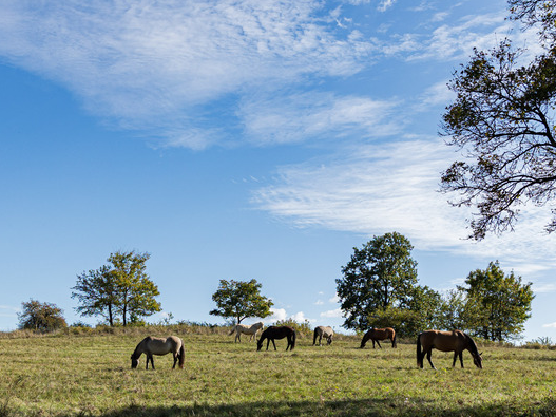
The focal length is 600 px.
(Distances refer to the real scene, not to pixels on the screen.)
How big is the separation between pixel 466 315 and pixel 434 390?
177 ft

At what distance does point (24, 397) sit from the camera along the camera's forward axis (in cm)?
1472

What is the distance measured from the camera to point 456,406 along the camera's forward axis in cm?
1342

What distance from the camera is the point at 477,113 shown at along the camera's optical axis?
15628 millimetres

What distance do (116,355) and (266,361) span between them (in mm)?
8337

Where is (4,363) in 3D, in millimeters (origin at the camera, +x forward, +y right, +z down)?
(24280, -11705, 6633)

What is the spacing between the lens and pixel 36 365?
77.1ft

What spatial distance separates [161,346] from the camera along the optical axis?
2499 centimetres

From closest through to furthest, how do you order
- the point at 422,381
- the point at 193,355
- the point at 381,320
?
1. the point at 422,381
2. the point at 193,355
3. the point at 381,320

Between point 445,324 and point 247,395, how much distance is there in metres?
54.9

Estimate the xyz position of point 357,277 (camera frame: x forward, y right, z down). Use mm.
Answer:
(78953, 9696, 8785)

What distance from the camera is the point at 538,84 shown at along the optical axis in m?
15.0

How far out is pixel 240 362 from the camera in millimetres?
26861

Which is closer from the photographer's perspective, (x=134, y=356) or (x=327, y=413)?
(x=327, y=413)

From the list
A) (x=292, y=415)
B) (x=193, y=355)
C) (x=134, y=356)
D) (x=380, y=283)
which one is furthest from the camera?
(x=380, y=283)

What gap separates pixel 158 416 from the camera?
39.8 feet

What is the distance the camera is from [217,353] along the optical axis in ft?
110

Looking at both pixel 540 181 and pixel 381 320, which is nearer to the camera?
pixel 540 181

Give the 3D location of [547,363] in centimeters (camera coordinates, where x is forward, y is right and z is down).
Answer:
(2997, 1232, 725)

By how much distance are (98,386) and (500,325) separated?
6708 cm

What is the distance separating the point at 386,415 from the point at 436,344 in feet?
52.3

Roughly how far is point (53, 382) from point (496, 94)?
14800 millimetres

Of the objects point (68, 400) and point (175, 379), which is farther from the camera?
point (175, 379)
